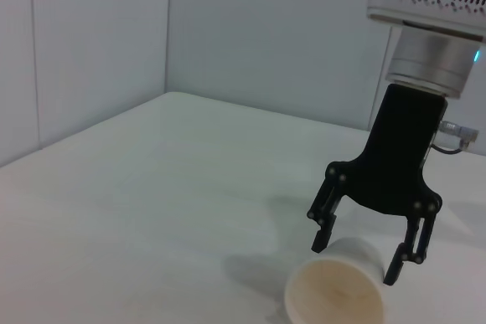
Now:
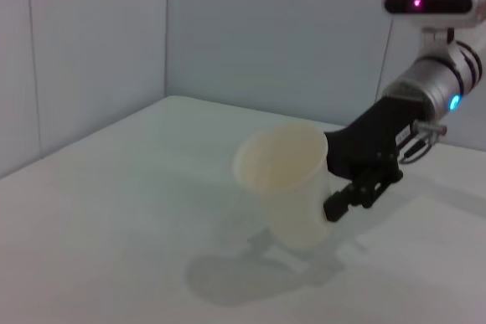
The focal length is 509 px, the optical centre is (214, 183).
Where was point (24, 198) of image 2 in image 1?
[21, 187]
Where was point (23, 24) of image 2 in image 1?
[24, 14]
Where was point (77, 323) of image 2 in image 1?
[70, 313]
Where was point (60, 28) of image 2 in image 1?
[62, 20]
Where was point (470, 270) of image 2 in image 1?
[463, 273]
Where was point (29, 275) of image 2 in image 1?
[23, 264]
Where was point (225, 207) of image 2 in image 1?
[222, 203]
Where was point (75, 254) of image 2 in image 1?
[70, 244]
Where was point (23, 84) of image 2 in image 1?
[23, 74]
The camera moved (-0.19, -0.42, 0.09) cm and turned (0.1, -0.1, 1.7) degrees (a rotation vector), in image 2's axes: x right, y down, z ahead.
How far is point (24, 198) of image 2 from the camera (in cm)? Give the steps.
Match in image 1: (21, 187)
Lens distortion: small
With the camera's turn undone = (21, 187) rotated by (-0.1, 0.1, -1.7) degrees = (22, 194)
Disparity in y = 194 - 198 = -4 px, too small to triangulate
Estimated depth ≈ 55.3 cm
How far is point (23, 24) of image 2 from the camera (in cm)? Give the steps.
Match in image 1: (24, 14)
Lens distortion: small
With the camera's turn undone = (24, 14) rotated by (-0.1, 0.1, -1.7) degrees = (20, 21)
Disparity in x = 20 - 23 = -3 px, too small to triangulate
Estimated depth ≈ 57.8 cm
